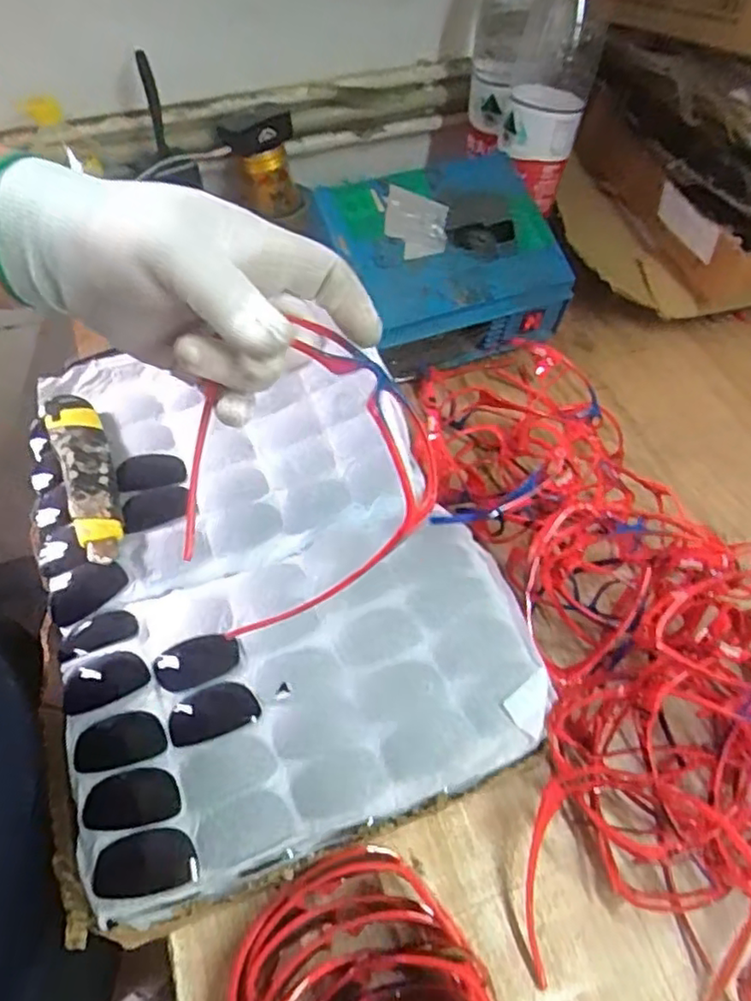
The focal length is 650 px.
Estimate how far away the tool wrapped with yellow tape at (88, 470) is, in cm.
48.1
